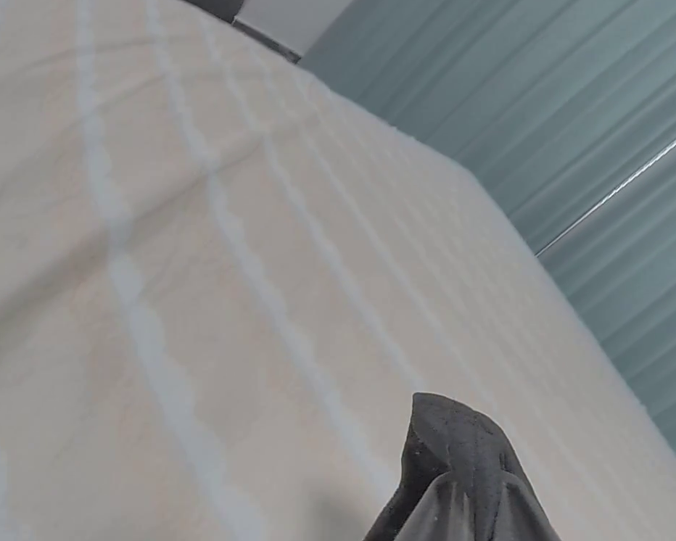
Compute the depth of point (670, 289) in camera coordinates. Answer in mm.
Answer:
about 946 millimeters
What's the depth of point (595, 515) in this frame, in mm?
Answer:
about 264 millimeters
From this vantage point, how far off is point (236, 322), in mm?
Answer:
about 197 millimeters
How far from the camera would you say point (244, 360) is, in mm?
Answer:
about 186 millimeters
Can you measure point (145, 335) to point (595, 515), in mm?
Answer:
about 398 millimeters
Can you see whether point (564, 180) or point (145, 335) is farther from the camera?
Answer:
point (564, 180)
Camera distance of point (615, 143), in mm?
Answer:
about 1054 millimeters
